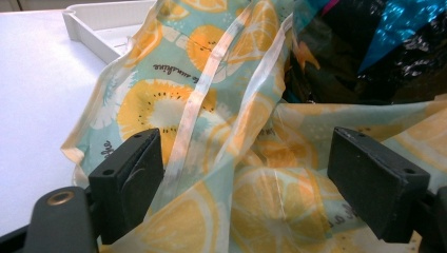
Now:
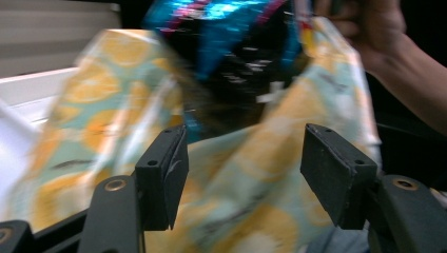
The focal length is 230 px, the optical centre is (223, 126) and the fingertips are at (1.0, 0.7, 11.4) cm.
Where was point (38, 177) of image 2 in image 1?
[133, 68]
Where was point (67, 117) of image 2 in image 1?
[171, 14]
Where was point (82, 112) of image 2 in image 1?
[187, 15]
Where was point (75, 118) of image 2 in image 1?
[179, 19]
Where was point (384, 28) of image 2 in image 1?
out of view
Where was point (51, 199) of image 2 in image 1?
[147, 100]
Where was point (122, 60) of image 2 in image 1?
out of view
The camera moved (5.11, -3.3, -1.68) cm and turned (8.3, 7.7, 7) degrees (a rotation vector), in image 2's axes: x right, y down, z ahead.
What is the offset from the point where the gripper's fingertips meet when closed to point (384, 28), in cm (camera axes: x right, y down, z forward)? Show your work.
In image 1: out of view, so can't triangulate
Estimated depth ≈ 24.2 cm
Right of the camera ≈ 17.1 cm
Down from the camera ≈ -10.4 cm
Offset = (right, down, depth) − fingertips = (17.1, -10.4, 24.2) − (1.0, 0.7, 11.4) = (16.1, -11.1, 12.8) cm
Between the fingers? no
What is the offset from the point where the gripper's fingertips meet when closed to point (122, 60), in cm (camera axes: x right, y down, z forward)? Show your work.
In image 1: out of view, so can't triangulate
Estimated depth ≈ 22.0 cm
Right of the camera = (x − centre x) × depth ÷ focal length = (122 − 223) × 22.0 ÷ 230 = -9.7 cm
Down from the camera = (y − centre y) × depth ÷ focal length = (60 − 126) × 22.0 ÷ 230 = -6.3 cm
Offset = (right, down, depth) − fingertips = (-9.7, -6.3, 22.0) − (1.0, 0.7, 11.4) = (-10.7, -7.0, 10.6) cm
Between the fingers? no
